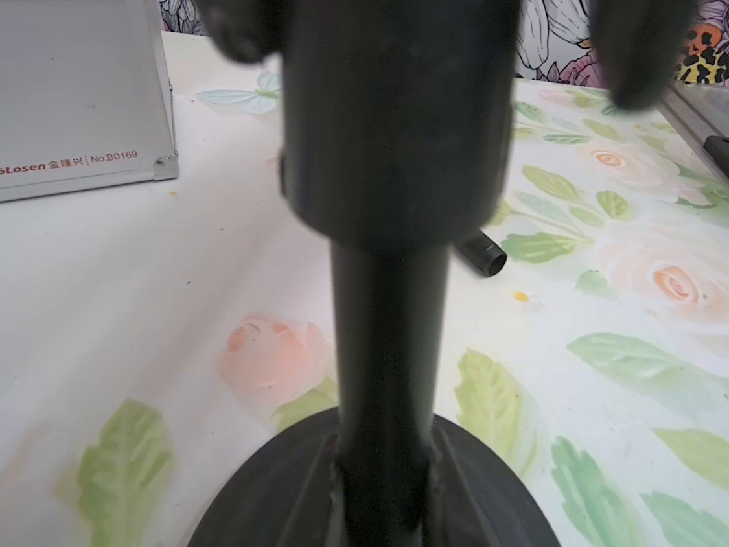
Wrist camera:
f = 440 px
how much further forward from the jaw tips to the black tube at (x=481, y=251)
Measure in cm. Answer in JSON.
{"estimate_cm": 15}
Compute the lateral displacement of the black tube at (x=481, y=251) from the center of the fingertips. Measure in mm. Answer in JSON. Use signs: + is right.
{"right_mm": 53}
